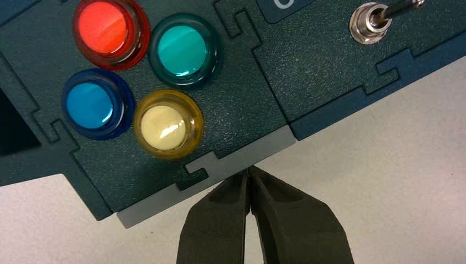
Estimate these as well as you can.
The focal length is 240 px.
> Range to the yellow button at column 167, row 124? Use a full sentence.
Relative to the camera, the yellow button at column 167, row 124 sits at a depth of 10.7 cm.
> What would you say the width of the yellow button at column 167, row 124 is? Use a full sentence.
In reality, the yellow button at column 167, row 124 is 3.2 cm wide.
